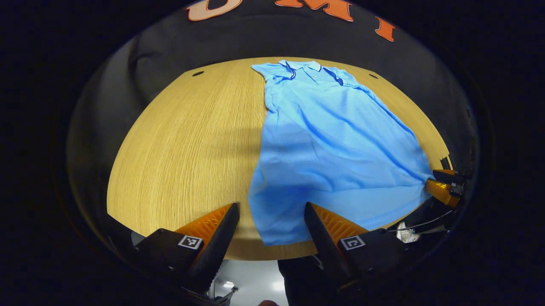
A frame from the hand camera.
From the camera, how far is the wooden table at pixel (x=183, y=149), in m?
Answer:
I'd say 0.201 meters.
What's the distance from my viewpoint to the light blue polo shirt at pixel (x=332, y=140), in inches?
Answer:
I'd say 7.4 inches.
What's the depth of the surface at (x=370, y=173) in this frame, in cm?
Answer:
It's 15.2 centimeters away.
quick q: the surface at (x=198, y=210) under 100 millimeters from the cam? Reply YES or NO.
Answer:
NO
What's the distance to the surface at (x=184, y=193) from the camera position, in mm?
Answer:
It's roughly 156 millimeters from the lens.
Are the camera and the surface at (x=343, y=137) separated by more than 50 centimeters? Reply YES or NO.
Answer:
NO
